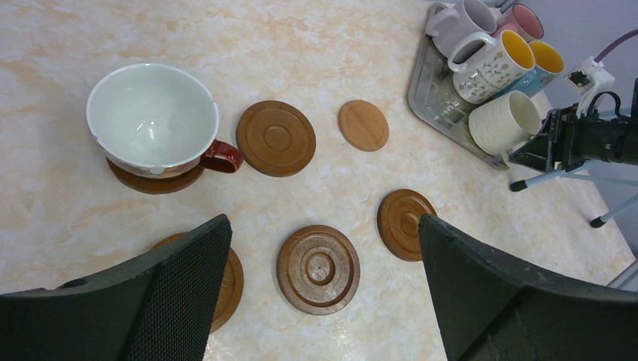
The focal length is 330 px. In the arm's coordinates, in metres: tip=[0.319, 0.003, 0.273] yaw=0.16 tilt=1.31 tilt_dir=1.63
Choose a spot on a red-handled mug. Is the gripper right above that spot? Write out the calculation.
Red-handled mug: pixel (151, 107)
Spot straight below the gripper: (240, 282)
Gap right in the image ≈ -0.120 m
Gap up in the image ≈ 0.171 m
Image right, in the arm's axes = (cos(yaw), sin(yaw)) = (cos(0.16), sin(0.16)) = (0.987, 0.159)
Image up, in the arm's axes = (-sin(yaw), cos(yaw)) = (-0.159, 0.987)
Move = gap right × image right + gap up × image up = -0.120 × (0.987, 0.159) + 0.171 × (-0.159, 0.987) = (-0.146, 0.150) m
New position = tip + move = (0.319, 0.003) + (-0.146, 0.150) = (0.173, 0.153) m
Distance to move = √((-0.146)² + 0.150²) = 0.209 m
Lined up (within 0.02 m)? 0.209 ≥ 0.02, so no
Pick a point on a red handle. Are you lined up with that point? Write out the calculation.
Red handle: pixel (222, 158)
Spot straight below the gripper: (240, 282)
Gap right in the image ≈ -0.041 m
Gap up in the image ≈ 0.111 m
Image right, in the arm's axes = (cos(yaw), sin(yaw)) = (cos(0.16), sin(0.16)) = (0.987, 0.159)
Image up, in the arm's axes = (-sin(yaw), cos(yaw)) = (-0.159, 0.987)
Move = gap right × image right + gap up × image up = -0.041 × (0.987, 0.159) + 0.111 × (-0.159, 0.987) = (-0.058, 0.103) m
New position = tip + move = (0.319, 0.003) + (-0.058, 0.103) = (0.261, 0.106) m
Distance to move = √((-0.058)² + 0.103²) = 0.118 m
Lined up (within 0.02 m)? 0.118 ≥ 0.02, so no
